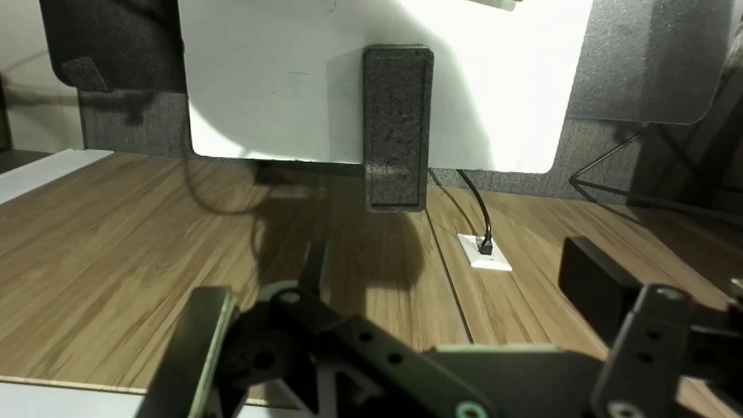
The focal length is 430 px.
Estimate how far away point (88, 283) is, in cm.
68.2
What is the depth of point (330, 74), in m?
0.333
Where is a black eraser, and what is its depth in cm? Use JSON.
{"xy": [398, 128], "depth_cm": 32.9}
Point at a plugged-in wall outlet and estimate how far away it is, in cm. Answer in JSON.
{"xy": [487, 260], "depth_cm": 90.8}
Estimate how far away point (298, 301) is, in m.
0.111
